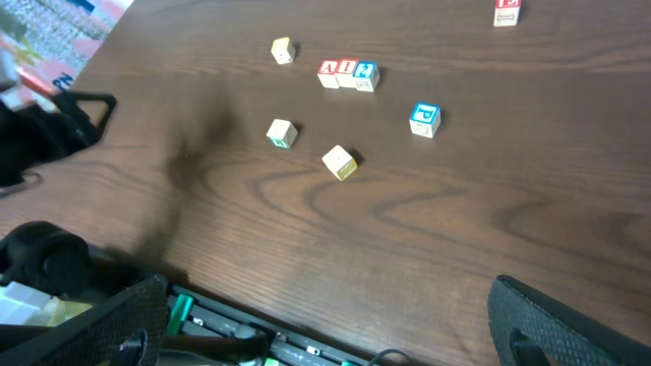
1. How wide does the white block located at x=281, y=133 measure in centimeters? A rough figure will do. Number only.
4
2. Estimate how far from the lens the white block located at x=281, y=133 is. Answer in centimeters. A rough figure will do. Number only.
49
